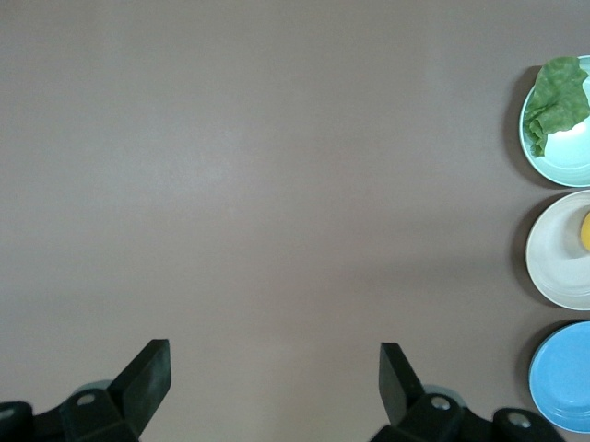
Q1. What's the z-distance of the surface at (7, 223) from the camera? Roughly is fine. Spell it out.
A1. sixty-two centimetres

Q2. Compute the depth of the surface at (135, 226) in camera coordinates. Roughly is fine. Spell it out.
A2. sixty-one centimetres

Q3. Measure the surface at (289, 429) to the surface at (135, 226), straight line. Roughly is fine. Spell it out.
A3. forty-six centimetres

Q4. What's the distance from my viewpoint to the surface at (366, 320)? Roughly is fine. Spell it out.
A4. sixty-two centimetres

